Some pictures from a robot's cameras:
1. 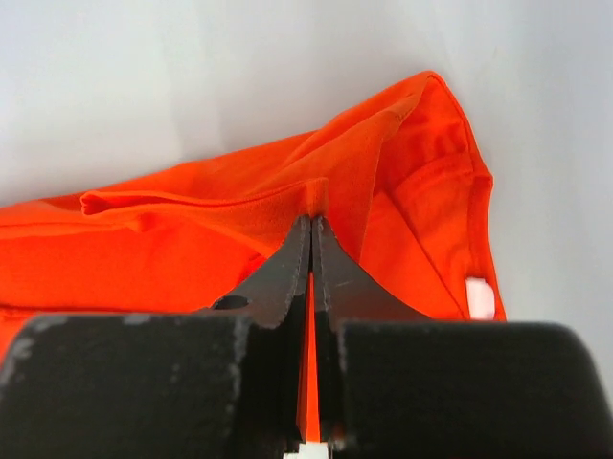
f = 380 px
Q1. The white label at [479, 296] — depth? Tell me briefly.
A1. Estimated at 25.9 cm.

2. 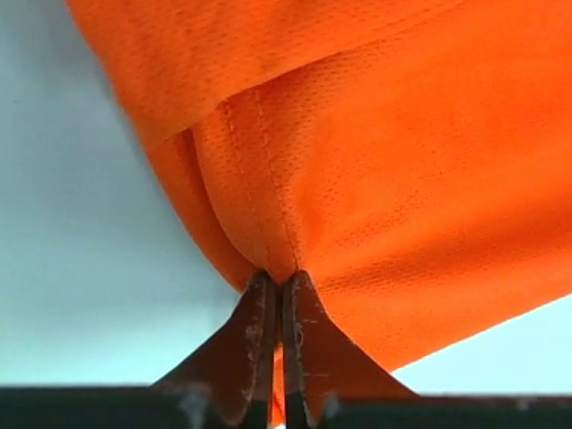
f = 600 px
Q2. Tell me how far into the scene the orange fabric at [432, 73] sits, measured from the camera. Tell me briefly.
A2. 14.3 cm or so.

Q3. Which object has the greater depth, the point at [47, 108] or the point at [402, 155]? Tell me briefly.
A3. Looks like the point at [402, 155].

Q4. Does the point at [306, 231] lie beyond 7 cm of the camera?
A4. yes

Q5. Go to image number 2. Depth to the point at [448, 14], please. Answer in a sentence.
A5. Its depth is about 13.5 cm.

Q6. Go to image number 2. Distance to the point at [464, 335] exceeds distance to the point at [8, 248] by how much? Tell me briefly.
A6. About 5.5 cm.

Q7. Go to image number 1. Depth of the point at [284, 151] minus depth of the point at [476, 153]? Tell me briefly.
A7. Estimated 5.8 cm.

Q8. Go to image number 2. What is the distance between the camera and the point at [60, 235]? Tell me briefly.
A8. 13.7 cm or so.

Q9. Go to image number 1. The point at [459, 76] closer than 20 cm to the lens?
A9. no

